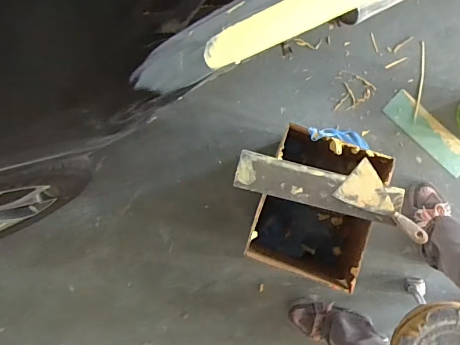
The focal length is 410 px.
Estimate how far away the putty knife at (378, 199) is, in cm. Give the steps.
Edges: (348, 175), (426, 242)
Actual size across the view ≈ 23.4 cm
Size in pixels = √((426 − 348)² + (242 − 175)²) = 103 px
Depth = focal length × actual size ÷ size in pixels = 410 × 23.4 ÷ 103 = 93.1 cm
